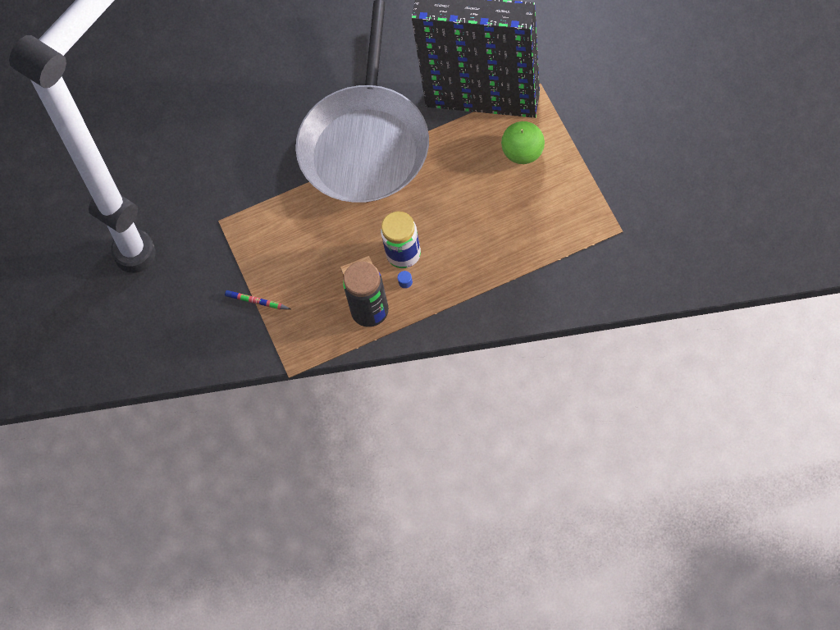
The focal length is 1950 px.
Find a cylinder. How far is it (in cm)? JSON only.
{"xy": [404, 279], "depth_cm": 339.6}
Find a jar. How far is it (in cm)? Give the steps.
Location: (400, 239)
Edge pixels: (383, 243), (417, 236)
Apparent size = √((417 - 383)² + (243 - 236)²) = 35 px
Real size ≈ 6.0 cm
Depth = focal length · real size / apparent size = 1950 · 6.0 / 35 = 334.3 cm
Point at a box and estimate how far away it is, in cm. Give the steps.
Location: (478, 55)
Edge pixels: (418, 59), (537, 59)
Apparent size = 537 - 418 = 119 px
Real size ≈ 21.1 cm
Depth = focal length · real size / apparent size = 1950 · 21.1 / 119 = 345.8 cm
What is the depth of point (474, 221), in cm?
345.7
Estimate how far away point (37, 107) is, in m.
3.636
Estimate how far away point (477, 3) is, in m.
3.296
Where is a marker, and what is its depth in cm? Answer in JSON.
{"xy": [255, 300], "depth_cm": 341.6}
